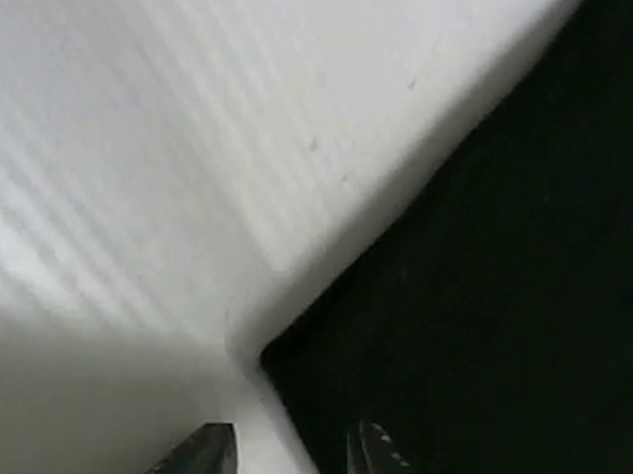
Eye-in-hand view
Q: Please report how much more distance separates the camera from pixel (428, 193) than from pixel (119, 254).
A: 5.3 centimeters.
Q: Along the viewing direction, how far away is pixel (314, 411)?
A: 16.4 centimeters.
Q: Estimate the camera's range to pixel (547, 3).
A: 20.5 centimeters.
Q: Between pixel (291, 117) and pixel (538, 100), which is at greater depth?
A: Pixel (538, 100).
